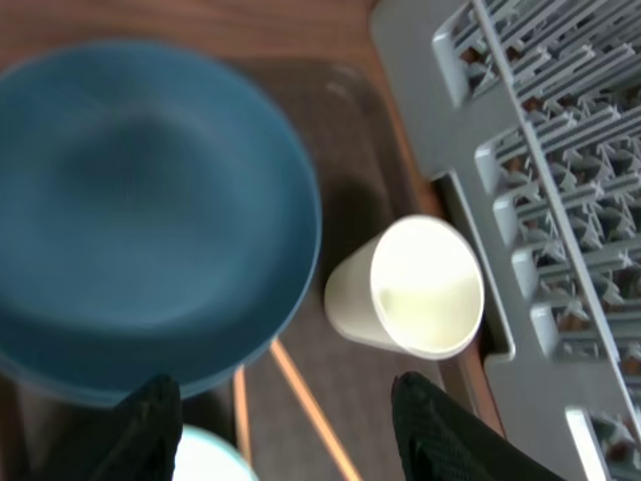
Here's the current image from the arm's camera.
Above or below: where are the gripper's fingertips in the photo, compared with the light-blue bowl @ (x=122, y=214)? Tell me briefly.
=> The gripper's fingertips appear below the light-blue bowl @ (x=122, y=214) in the photo.
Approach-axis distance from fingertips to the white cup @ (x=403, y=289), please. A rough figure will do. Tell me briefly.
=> 170 millimetres along the approach axis.
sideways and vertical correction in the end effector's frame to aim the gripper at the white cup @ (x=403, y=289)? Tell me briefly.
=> Shift 79 millimetres to the right and 80 millimetres down.
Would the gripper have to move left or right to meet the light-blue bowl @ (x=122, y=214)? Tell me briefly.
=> I'd say left.
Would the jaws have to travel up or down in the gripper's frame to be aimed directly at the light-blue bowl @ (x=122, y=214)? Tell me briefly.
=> It's down.
